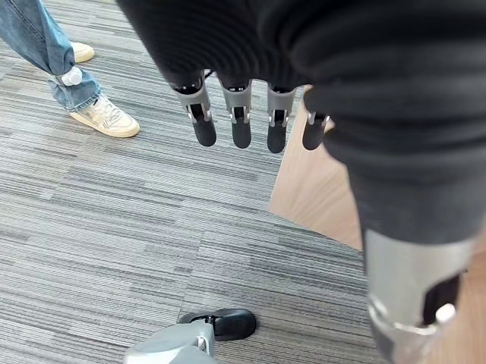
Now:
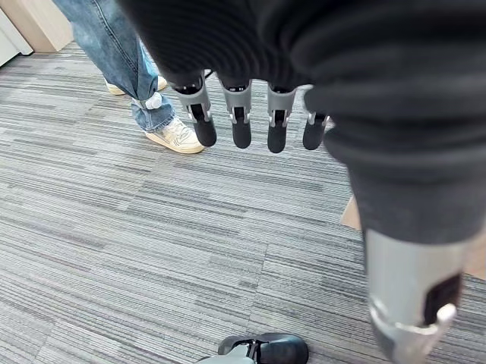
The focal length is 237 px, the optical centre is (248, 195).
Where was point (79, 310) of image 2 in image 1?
[6, 304]
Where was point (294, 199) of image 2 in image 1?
[230, 188]
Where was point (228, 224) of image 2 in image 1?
[165, 212]
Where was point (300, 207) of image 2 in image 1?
[235, 196]
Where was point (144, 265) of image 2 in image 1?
[75, 256]
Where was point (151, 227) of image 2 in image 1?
[80, 217]
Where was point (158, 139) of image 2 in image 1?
[84, 119]
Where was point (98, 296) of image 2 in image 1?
[26, 289]
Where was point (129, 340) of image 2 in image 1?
[63, 328]
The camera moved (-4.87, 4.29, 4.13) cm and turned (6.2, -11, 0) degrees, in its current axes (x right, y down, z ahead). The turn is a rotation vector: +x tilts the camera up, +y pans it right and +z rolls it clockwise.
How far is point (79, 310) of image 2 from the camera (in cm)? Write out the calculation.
In image 1: (6, 304)
Lens distortion: small
Corrected for the turn = (6, 304) rotated by (-6.2, 11, 0) degrees = (75, 317)
Parallax in y = 317 - 310 = 7 px, too small to triangulate
Estimated depth ~ 56.7 cm
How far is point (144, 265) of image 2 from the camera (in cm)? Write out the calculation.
In image 1: (75, 256)
Lens distortion: small
Corrected for the turn = (75, 256) rotated by (-6.2, 11, 0) degrees = (133, 276)
Parallax in x = 133 - 144 = -11 px
Pixels from centre = 133 - 248 = -115 px
Depth = (focal length * move right - pixels from centre * move ahead) / parallax = (237 * (-4.87) - (-115) * 4.13) / (-11) = (-1154.19 - (-474.95)) / (-11) = -679.24 / (-11) = 61.7 cm
